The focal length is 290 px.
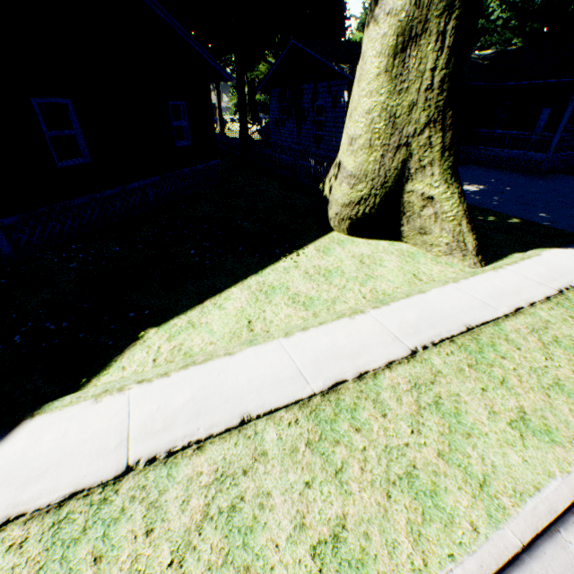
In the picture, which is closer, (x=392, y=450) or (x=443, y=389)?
(x=392, y=450)

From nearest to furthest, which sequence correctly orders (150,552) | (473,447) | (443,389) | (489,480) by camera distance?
(150,552)
(489,480)
(473,447)
(443,389)

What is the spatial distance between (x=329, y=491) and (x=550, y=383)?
342 cm

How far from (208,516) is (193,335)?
275 cm

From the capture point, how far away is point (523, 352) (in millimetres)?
4414

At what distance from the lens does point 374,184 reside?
7766mm

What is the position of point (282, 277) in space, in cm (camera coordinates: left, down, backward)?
(9, -22, -660)

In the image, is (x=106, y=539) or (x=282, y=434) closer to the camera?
(x=106, y=539)

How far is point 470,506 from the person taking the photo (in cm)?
271

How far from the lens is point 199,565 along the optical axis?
2373 mm

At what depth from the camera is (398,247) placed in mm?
8000

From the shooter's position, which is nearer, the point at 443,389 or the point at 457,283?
the point at 443,389

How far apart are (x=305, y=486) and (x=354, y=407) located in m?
1.11

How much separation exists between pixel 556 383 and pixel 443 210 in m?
4.54

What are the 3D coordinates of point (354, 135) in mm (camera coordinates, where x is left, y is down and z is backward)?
(-1834, -4093, -7773)

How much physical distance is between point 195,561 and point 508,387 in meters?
4.12

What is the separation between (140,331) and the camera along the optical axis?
5.03m

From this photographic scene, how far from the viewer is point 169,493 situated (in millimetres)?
2816

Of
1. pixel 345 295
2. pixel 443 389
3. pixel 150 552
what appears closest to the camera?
pixel 150 552

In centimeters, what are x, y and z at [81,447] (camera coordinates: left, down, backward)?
(230, 180, -321)

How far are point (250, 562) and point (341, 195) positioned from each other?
26.5ft

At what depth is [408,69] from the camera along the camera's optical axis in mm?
6684

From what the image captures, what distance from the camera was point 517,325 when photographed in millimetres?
4957
